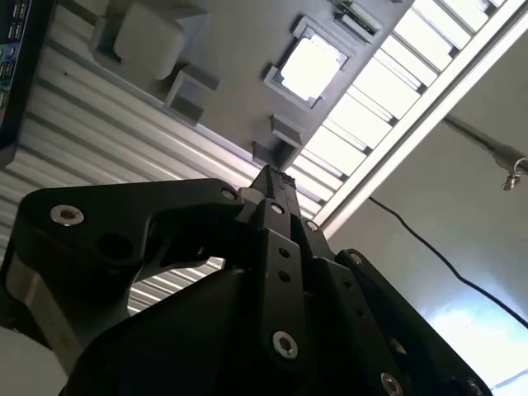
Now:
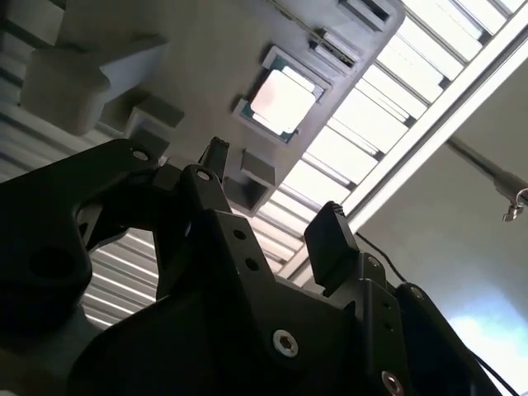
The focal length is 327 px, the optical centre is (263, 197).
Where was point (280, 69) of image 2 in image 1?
[309, 38]
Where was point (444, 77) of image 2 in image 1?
[453, 46]
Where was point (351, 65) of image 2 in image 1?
[373, 33]
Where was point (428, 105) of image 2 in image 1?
[438, 73]
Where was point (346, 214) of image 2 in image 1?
[360, 179]
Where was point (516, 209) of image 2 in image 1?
[514, 178]
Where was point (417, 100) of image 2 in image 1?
[428, 68]
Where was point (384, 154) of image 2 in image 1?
[398, 120]
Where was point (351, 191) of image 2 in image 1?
[366, 156]
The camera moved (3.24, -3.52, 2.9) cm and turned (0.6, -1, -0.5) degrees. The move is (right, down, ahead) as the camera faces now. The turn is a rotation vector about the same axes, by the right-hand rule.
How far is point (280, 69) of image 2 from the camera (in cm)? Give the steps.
Match in image 1: (309, 38)
Lens distortion: small
Corrected for the turn = (309, 38) rotated by (-0.6, 1, 0.5) degrees = (316, 42)
Disparity in x = 316 − 280 = 36 px
Pixels from centre = 316 − 263 = 53 px
Depth = (focal length × move right − pixels from centre × move ahead) ÷ disparity = (327 × 3.24 − 53 × 2.9) ÷ 36 = (1059.48 − 153.7) ÷ 36 = 905.78 ÷ 36 = 25.2 cm
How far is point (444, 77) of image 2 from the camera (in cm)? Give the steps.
Match in image 1: (453, 46)
Lens distortion: small
Corrected for the turn = (453, 46) rotated by (-0.6, 1, 0.5) degrees = (461, 50)
Disparity in y = 50 − 77 = -27 px
Pixels from centre = 50 − 197 = -147 px
Depth = (focal length × move down − pixels from centre × move ahead) ÷ disparity = (327 × (-3.52) − (-147) × 2.9) ÷ (-27) = (-1151.04 − (-426.3)) ÷ (-27) = -724.74 ÷ (-27) = 26.8 cm
